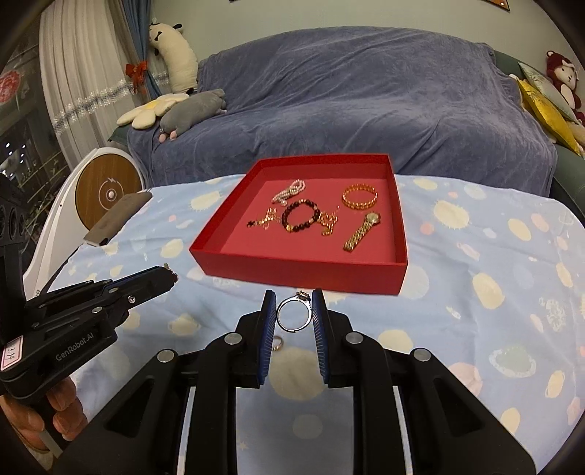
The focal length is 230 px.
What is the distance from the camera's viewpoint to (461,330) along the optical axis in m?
0.16

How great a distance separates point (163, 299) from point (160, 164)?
1.07 m

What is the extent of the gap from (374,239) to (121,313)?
10.65 inches

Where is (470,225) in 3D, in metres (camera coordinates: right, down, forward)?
(0.260, -0.017, 0.254)

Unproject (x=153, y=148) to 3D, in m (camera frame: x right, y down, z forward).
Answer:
(-0.802, -0.512, 1.046)

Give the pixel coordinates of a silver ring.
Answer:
(293, 314)

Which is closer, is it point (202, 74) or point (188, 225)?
point (188, 225)

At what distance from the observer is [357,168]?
1.215 ft

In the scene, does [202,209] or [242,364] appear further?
[202,209]

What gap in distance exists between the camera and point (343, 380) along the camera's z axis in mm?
66

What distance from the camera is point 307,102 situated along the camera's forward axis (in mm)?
970

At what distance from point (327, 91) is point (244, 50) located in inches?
29.26

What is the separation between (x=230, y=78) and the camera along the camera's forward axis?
1.21 m

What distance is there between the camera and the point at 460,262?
0.21 metres

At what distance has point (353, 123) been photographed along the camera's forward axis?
719 millimetres

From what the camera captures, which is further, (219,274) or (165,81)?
(165,81)

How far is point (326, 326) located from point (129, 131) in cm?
147.8

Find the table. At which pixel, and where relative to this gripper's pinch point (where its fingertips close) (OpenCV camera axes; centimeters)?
(475, 263), offset (22.1, -0.5, 7.5)

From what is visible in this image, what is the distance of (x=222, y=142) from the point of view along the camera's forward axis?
89.3 centimetres
